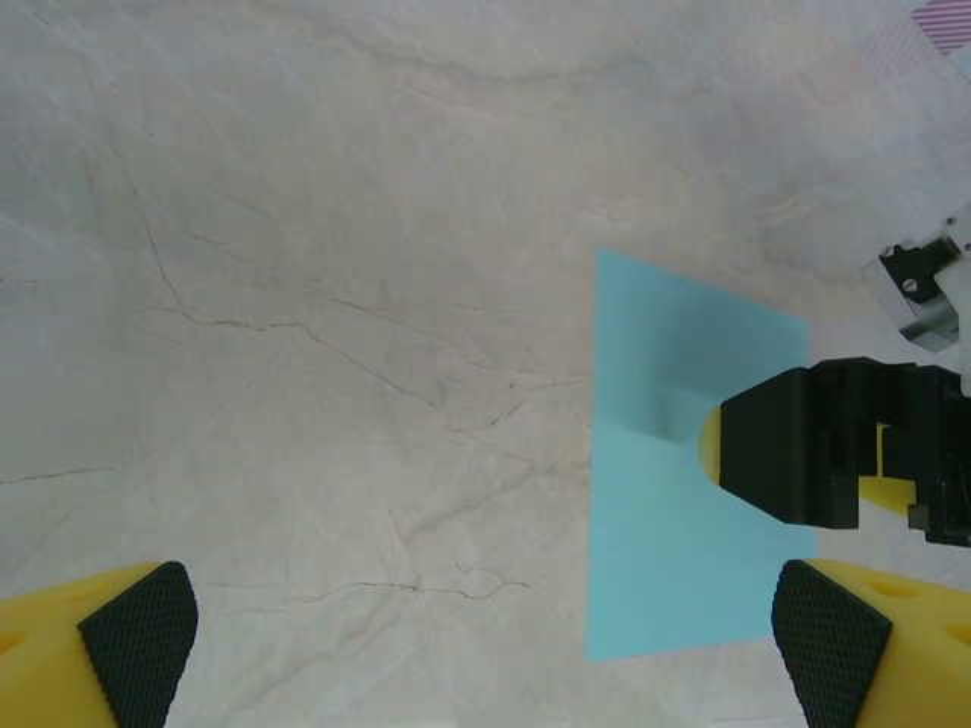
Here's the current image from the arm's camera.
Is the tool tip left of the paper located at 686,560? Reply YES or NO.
YES
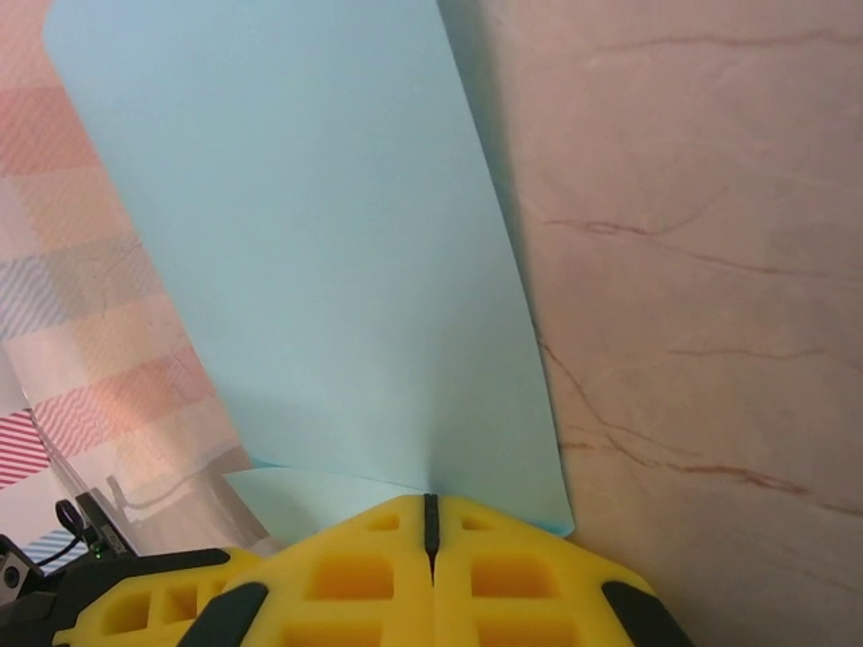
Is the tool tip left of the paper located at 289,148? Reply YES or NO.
NO
